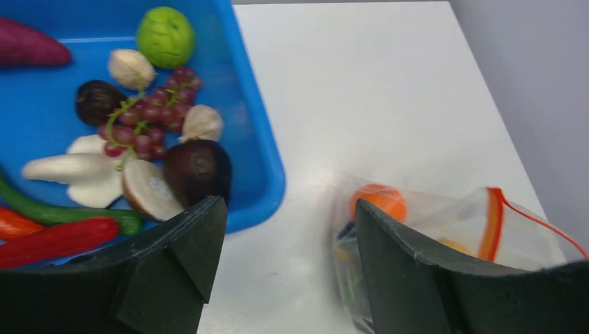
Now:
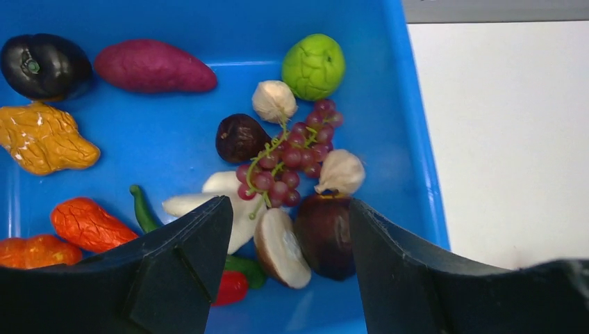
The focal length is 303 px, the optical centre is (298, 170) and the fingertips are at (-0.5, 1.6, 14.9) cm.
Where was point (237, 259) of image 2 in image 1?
[110, 212]
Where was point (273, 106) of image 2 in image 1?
[128, 71]
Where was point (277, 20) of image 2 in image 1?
out of view
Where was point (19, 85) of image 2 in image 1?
out of view
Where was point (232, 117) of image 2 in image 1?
[87, 83]
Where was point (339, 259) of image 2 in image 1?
[201, 189]
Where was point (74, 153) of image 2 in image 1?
out of view
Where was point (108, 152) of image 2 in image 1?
out of view
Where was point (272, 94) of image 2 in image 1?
[125, 60]
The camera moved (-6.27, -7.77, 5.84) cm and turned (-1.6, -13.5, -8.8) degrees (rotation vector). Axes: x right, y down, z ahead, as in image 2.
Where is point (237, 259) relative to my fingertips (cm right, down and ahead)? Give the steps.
Match in image 1: (110, 212)
Lens distortion: small
Corrected for the turn = (110, 212) rotated by (1.6, 13.5, 8.8) degrees = (195, 178)
Shift in y = 178 - 259 = -81 px
Pixels from centre = 178 - 170 = 8 px
Depth = (focal length * move down - pixels from centre * move ahead) / shift = (303 * (-7.77) - 8 * 5.84) / (-81) = (-2354.31 - 46.72) / (-81) = -2401.03 / (-81) = 29.6 cm
Right of the camera = (x - centre x) * depth / focal length = (237 - 298) * 29.6 / 303 = -6.0 cm
Down from the camera = (y - centre y) * depth / focal length = (259 - 170) * 29.6 / 303 = 8.7 cm
From the fingertips = (right, down, depth) - fingertips = (-6.0, 8.7, 29.6) - (-0.5, 1.6, 14.9) = (-5.5, 7.1, 14.7) cm
Would the fingertips close on that exact spot? no
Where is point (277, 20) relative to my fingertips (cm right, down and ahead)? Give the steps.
Match in image 1: out of view, so can't triangulate
Depth ≈ 30.3 cm
Right of the camera = (x - centre x) * depth / focal length = (277 - 298) * 30.3 / 303 = -2.1 cm
Down from the camera = (y - centre y) * depth / focal length = (20 - 170) * 30.3 / 303 = -15.0 cm
From the fingertips = (right, down, depth) - fingertips = (-2.1, -15.0, 30.3) - (-0.5, 1.6, 14.9) = (-1.6, -16.6, 15.4) cm
Would the fingertips close on that exact spot? no
